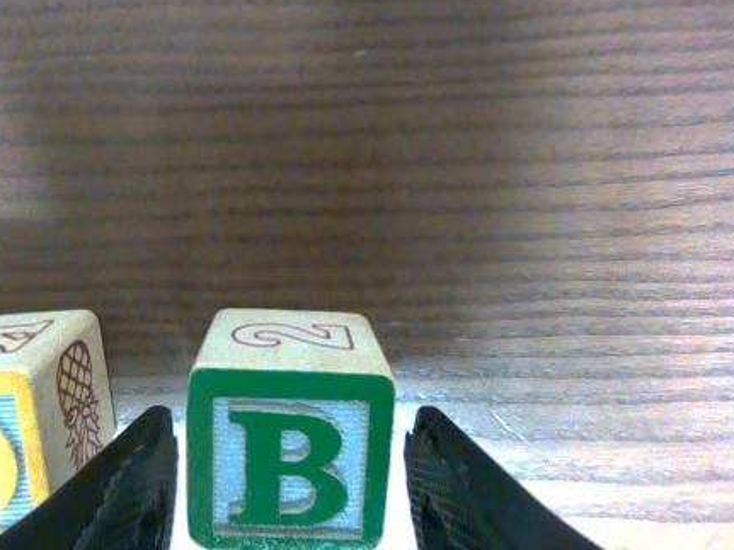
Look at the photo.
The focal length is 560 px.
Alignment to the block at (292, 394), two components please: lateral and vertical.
right 0.2 centimeters, up 1.7 centimeters
